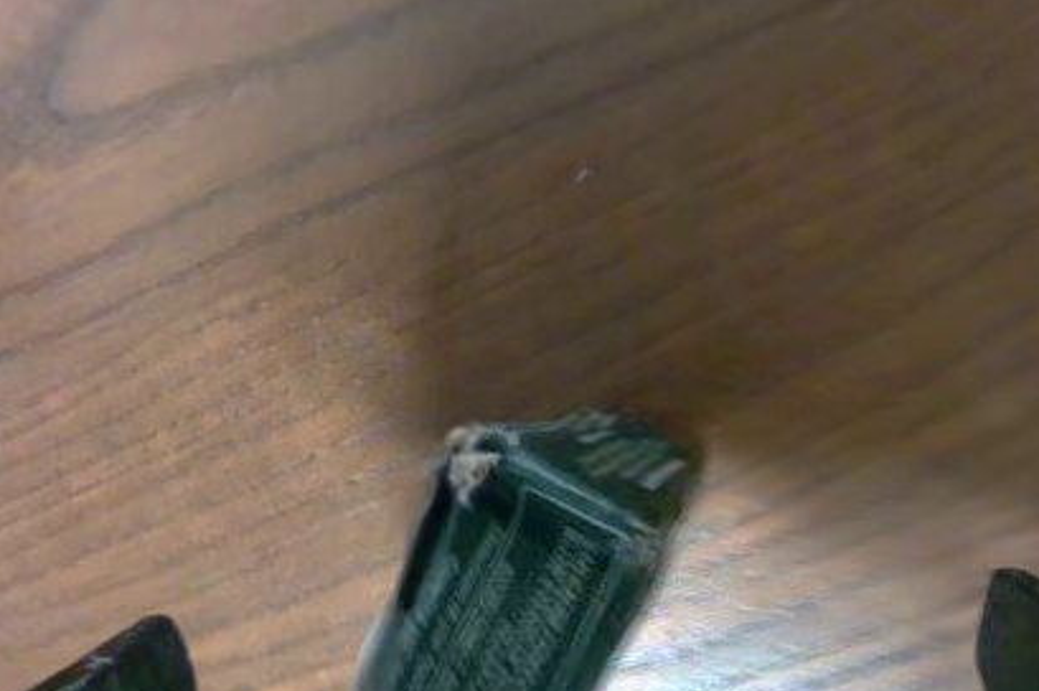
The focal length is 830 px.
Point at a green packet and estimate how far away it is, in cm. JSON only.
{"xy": [557, 499], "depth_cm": 9.3}
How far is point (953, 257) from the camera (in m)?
0.140
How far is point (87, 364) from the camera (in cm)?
17.6
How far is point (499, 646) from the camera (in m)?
0.094
